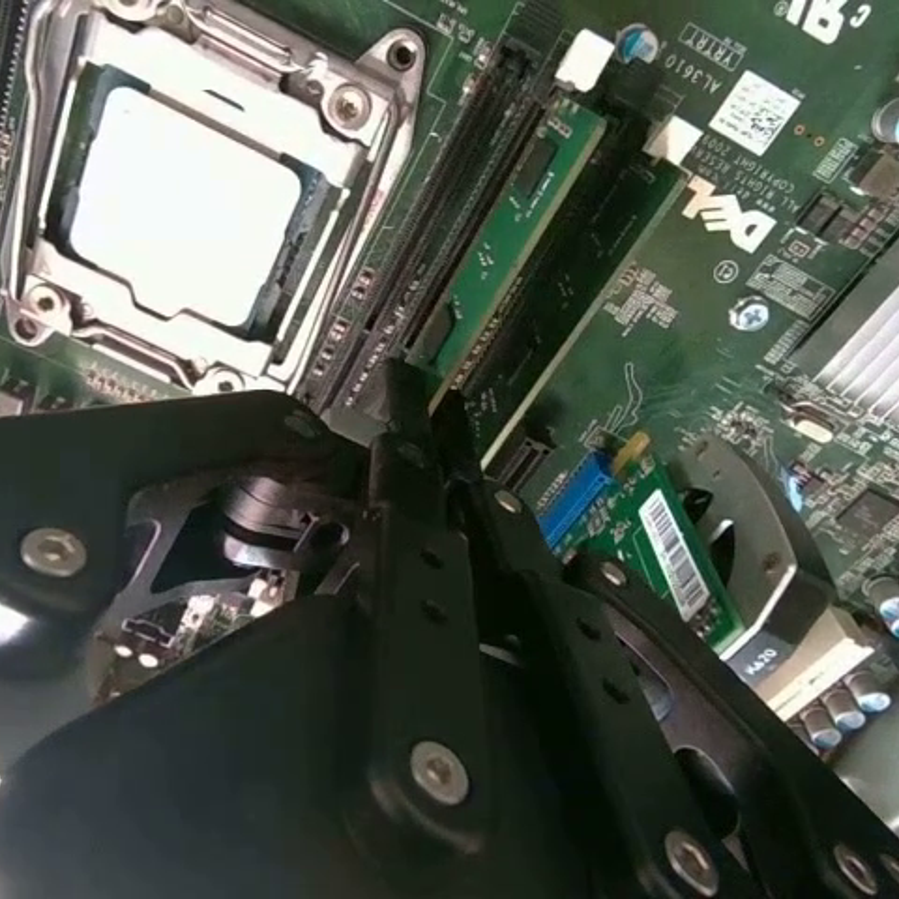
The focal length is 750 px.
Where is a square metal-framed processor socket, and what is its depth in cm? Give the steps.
Location: (212, 160)
Endpoints: (18, 166), (375, 222)
Size in the image = √((375 − 18)² + (222 − 166)²) = 361 px
Physical size ≈ 7.8 cm
Distance = focal length × physical size ÷ size in the image = 750 × 7.8 ÷ 361 = 16.2 cm
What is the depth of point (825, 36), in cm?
13.6
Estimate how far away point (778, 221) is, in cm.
15.4
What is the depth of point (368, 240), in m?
0.163
